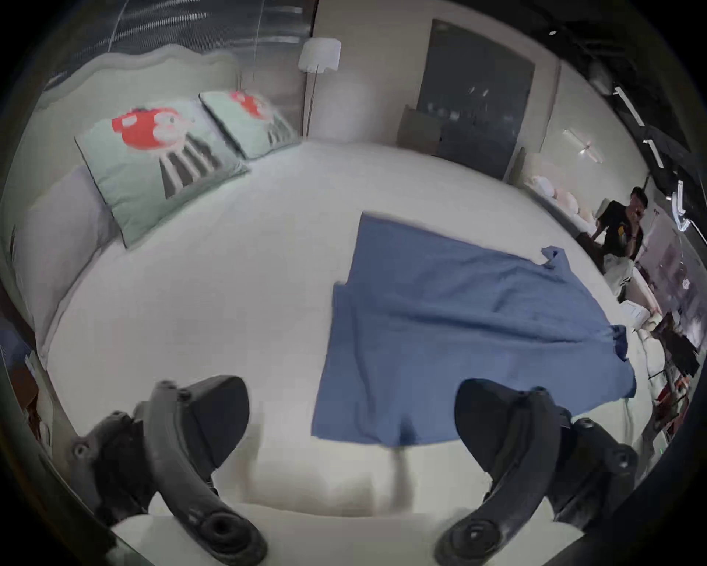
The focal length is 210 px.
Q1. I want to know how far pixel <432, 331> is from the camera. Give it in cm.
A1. approximately 21.3 cm

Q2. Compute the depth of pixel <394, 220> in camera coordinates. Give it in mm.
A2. approximately 377 mm

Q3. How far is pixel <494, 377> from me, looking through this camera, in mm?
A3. approximately 178 mm

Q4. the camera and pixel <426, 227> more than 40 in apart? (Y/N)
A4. N

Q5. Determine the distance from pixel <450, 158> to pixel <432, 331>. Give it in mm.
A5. approximately 2884 mm

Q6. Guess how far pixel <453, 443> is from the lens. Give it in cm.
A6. approximately 13.3 cm

